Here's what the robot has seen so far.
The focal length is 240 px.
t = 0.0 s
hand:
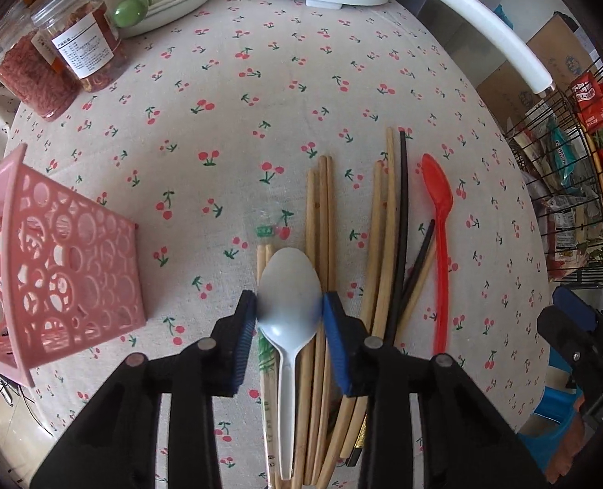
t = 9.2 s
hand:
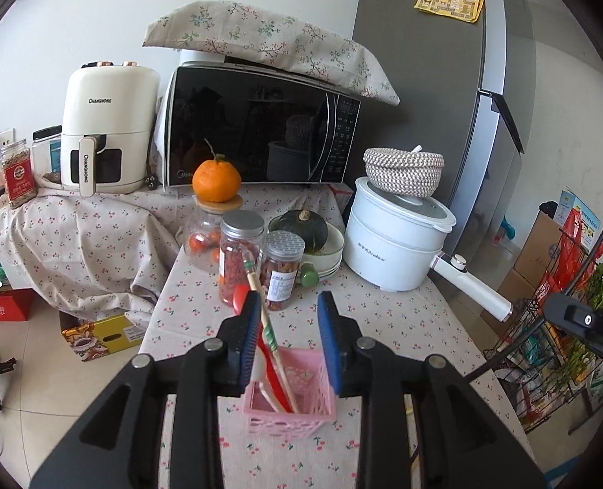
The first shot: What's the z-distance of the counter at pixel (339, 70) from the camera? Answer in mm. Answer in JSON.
{"value_mm": 164}
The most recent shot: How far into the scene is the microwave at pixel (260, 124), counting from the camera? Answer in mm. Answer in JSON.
{"value_mm": 452}
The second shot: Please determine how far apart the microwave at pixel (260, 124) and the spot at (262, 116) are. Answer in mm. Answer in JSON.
{"value_mm": 19}
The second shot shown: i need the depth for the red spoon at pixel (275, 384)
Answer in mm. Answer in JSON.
{"value_mm": 210}
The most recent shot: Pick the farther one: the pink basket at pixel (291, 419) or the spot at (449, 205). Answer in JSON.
{"value": "spot at (449, 205)"}
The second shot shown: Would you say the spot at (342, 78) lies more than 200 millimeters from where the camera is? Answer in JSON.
{"value": true}
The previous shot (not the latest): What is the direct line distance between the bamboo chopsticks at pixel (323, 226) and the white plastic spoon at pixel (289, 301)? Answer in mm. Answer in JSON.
{"value_mm": 51}
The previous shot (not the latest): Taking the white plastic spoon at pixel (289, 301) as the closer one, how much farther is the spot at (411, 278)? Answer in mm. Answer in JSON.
{"value_mm": 34}
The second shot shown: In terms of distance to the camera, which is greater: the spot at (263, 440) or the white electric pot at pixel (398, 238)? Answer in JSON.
{"value": "white electric pot at pixel (398, 238)"}
